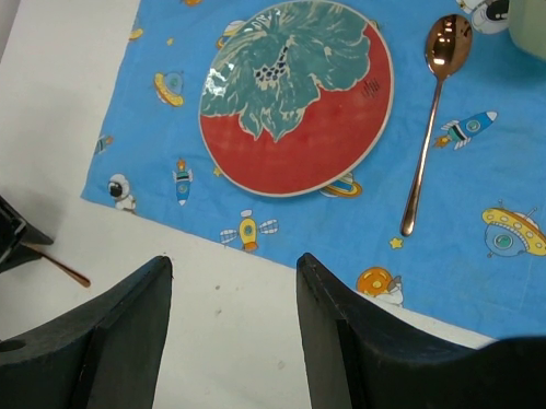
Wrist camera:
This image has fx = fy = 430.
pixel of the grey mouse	No grey mouse visible.
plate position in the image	(295,94)
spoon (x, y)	(432,116)
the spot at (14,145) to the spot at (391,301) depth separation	0.248 m.
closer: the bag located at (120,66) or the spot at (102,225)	Not in the image.
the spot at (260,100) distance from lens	0.485 m.
